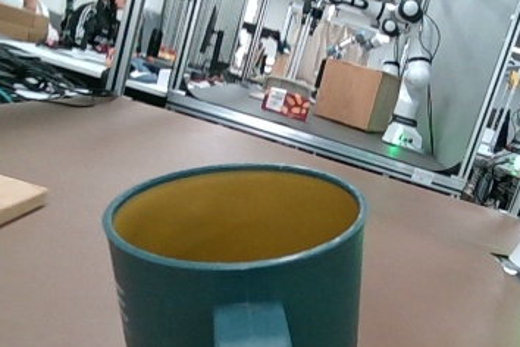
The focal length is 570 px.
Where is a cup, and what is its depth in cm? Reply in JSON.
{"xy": [207, 240], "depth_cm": 20.5}
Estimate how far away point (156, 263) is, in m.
0.144
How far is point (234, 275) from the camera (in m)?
0.141
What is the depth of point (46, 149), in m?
0.814
